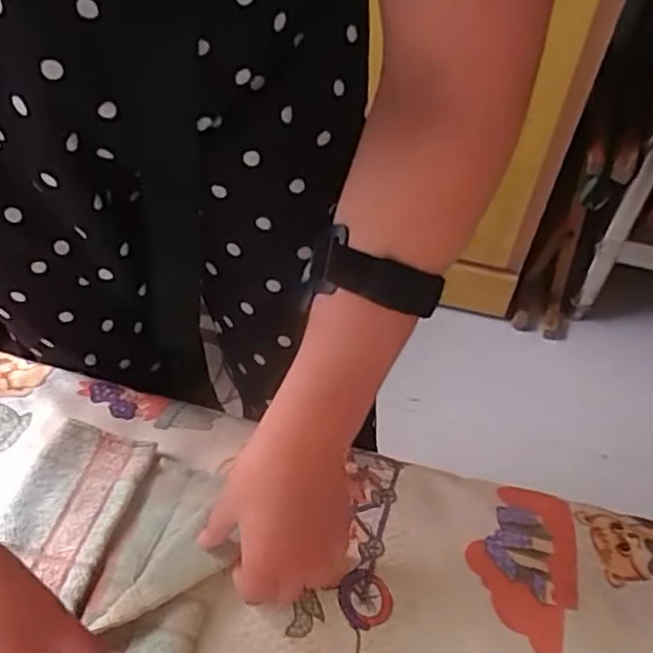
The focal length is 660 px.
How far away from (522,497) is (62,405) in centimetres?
36.6

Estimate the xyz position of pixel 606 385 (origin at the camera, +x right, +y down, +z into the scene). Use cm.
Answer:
(53.8, 12.9, 126.0)

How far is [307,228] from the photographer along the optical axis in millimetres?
459

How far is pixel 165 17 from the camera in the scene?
13.97 inches

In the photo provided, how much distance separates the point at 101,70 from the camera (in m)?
0.361

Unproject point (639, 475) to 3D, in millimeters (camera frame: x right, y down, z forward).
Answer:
(581, 288, 1190)

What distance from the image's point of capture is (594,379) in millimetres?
1270

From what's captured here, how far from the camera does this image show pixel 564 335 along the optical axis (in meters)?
1.303

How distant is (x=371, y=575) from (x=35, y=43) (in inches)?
13.87

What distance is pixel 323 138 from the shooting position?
0.444 meters

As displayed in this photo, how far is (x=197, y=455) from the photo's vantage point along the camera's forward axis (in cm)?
48.3

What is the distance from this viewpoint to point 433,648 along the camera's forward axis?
386 millimetres

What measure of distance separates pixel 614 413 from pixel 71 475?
3.530 ft

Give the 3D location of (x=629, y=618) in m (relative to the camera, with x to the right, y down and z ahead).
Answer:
(0.199, 0.194, 0.403)

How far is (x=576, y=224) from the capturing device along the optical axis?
47.27 inches
